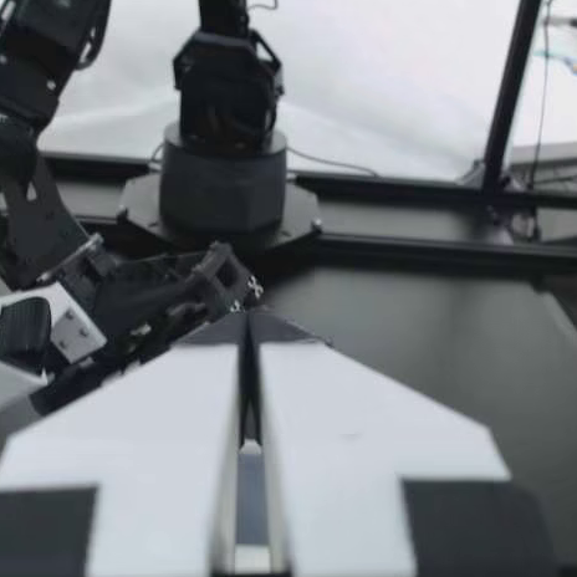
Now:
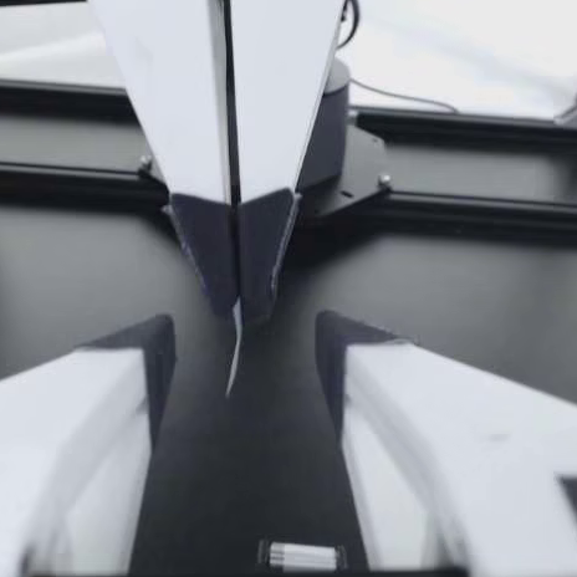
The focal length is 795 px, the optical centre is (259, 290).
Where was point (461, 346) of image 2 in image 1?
[378, 344]
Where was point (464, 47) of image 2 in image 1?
[383, 125]
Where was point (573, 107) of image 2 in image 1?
[471, 171]
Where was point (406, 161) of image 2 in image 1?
[335, 212]
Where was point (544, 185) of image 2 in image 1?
[450, 231]
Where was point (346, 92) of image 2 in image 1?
[284, 157]
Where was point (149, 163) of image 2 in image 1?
[126, 210]
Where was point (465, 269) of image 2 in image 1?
[382, 291]
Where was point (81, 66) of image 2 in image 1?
[60, 138]
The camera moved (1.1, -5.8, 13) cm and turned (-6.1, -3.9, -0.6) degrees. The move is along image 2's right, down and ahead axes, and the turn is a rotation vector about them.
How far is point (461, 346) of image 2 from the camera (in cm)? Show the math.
Match in image 1: (378, 344)
Lens distortion: small
Corrected for the turn = (378, 344) rotated by (6.1, 3.9, 0.6) degrees = (434, 261)
Disparity in y = 261 - 346 = -85 px
Pixels from centre = 261 - 290 = -29 px
Depth = (focal length · move down - pixels from centre · move ahead) / disparity = (795 · (-5.8) - (-29) · 13) / (-85) = (-4611 - (-377)) / (-85) = -4234 / (-85) = 49.8 cm
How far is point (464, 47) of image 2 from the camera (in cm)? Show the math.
Match in image 1: (383, 125)
Lens distortion: small
Corrected for the turn = (383, 125) rotated by (6.1, 3.9, 0.6) degrees = (446, 33)
Disparity in x = 446 - 464 = -18 px
Pixels from centre = 446 - 259 = 187 px
Depth = (focal length · move right - pixels from centre · move ahead) / disparity = (795 · 1.1 - 187 · 13) / (-18) = (874.5 - 2431) / (-18) = -1556.5 / (-18) = 86.5 cm
